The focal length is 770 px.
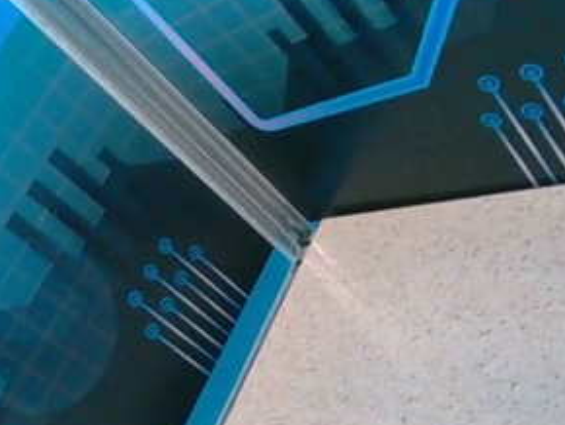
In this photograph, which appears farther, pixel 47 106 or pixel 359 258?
pixel 359 258

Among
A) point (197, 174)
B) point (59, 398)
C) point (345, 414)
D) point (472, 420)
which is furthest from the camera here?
point (197, 174)

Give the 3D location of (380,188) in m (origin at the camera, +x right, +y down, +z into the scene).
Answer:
(0.103, -0.024, 0.862)

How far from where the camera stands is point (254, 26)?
74.0 centimetres

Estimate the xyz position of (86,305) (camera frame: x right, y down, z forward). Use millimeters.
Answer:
(-209, 99, 795)

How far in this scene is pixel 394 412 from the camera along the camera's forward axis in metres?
0.678

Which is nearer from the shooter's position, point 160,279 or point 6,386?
point 6,386

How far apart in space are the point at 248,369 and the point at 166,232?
182 millimetres

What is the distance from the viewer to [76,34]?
79.9 cm

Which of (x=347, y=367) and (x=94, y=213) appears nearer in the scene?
(x=347, y=367)

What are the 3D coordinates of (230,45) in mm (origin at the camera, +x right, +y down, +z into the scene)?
(-53, -163, 774)

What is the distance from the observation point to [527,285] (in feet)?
2.244

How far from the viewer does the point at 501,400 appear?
621 mm

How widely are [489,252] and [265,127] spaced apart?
0.272m

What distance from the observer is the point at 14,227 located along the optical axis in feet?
2.459

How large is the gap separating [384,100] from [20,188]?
368 mm

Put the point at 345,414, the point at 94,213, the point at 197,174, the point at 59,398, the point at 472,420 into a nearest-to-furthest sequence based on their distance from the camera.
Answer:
the point at 472,420, the point at 345,414, the point at 59,398, the point at 94,213, the point at 197,174

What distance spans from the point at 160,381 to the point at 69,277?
0.538ft

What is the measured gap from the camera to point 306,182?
912mm

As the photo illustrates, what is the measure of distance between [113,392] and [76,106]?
31.4 cm

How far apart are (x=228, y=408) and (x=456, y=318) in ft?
0.878

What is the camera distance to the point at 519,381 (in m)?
0.622

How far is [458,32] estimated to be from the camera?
25.78 inches
